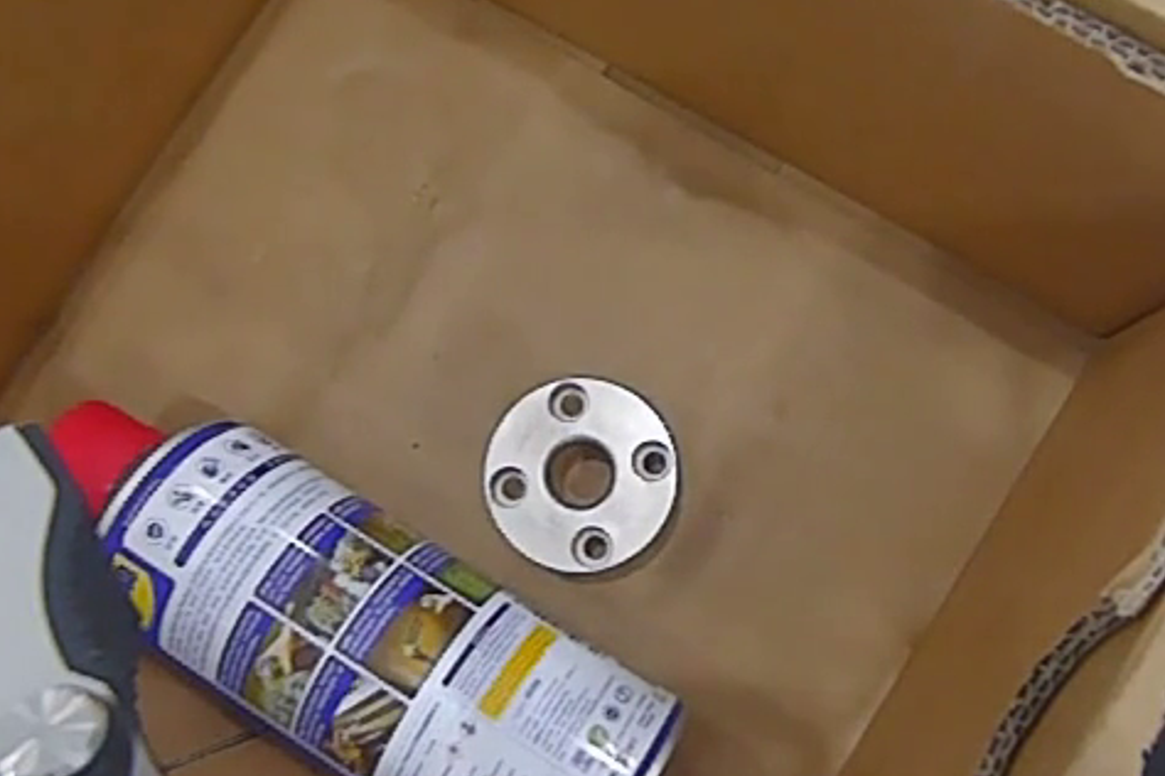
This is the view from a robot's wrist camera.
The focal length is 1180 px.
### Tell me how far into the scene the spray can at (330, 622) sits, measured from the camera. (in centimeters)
roughly 29.3 cm

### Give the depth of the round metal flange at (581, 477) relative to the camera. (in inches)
roughly 13.9 in

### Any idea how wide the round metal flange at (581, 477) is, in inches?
roughly 2.2 in

